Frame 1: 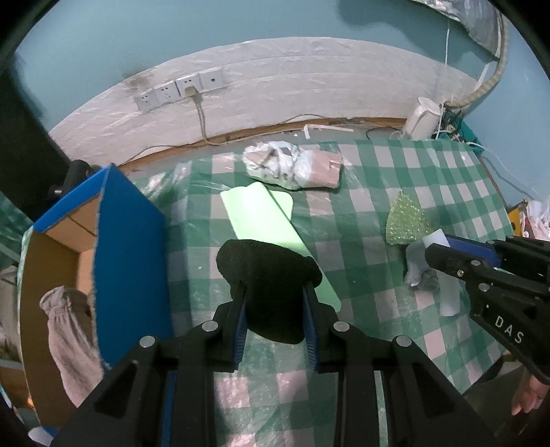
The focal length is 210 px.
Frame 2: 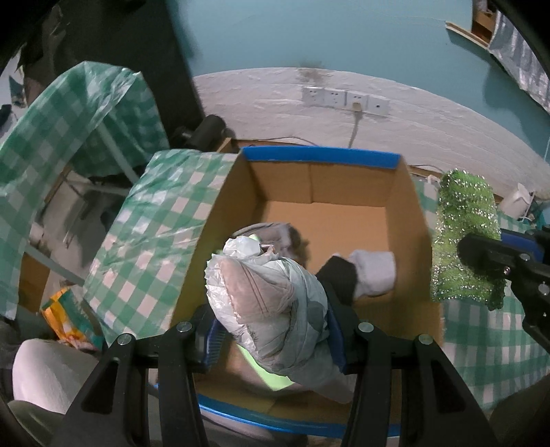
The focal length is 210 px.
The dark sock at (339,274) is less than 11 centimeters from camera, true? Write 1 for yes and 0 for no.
0
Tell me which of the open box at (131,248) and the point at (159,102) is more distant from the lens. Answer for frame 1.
The point at (159,102).
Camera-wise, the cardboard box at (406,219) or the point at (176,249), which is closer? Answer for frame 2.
The cardboard box at (406,219).
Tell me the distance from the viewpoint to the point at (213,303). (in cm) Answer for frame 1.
~20.0 centimeters.
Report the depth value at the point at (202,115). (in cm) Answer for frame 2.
~89.0 centimeters.
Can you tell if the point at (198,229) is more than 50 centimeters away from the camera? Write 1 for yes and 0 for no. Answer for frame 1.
0
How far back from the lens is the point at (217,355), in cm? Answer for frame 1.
~6.7 centimeters.
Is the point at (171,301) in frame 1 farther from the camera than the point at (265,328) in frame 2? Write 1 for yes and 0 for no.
1
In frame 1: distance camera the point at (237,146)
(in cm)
~80.8 centimeters.
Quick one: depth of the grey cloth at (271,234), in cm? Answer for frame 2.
~24.3 centimeters.
